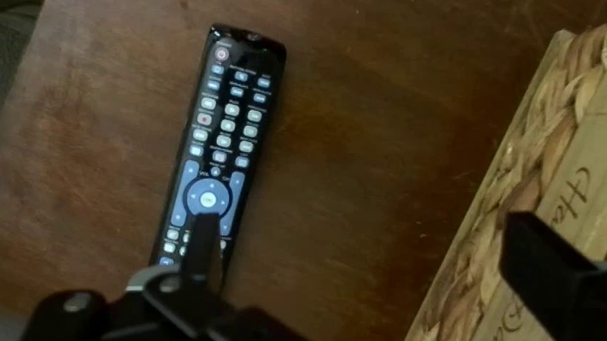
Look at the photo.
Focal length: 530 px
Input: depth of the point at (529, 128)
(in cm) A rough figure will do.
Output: Maybe 34 cm.
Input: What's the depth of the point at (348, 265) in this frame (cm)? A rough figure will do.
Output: Approximately 36 cm.
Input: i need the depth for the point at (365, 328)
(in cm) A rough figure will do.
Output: It's roughly 37 cm from the lens.
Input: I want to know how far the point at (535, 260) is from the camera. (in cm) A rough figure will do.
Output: Looks like 15 cm.
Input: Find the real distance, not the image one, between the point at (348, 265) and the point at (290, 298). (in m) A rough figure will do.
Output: I'd say 0.05 m.
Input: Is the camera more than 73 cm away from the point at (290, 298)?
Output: no
